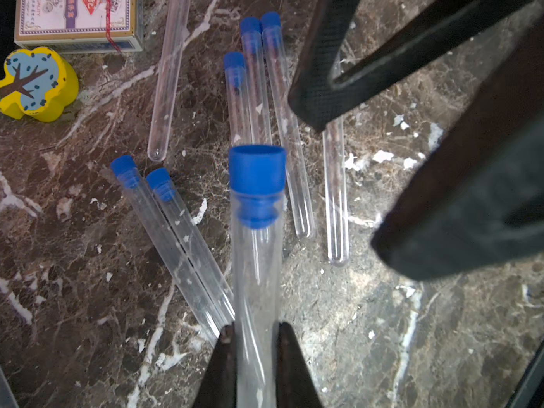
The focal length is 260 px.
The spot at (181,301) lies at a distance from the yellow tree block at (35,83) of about 18.3cm.
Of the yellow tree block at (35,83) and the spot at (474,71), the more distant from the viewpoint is the spot at (474,71).
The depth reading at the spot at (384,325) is 19.8cm.
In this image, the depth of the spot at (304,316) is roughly 19.4cm.
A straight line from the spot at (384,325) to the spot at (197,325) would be 13.4cm long.
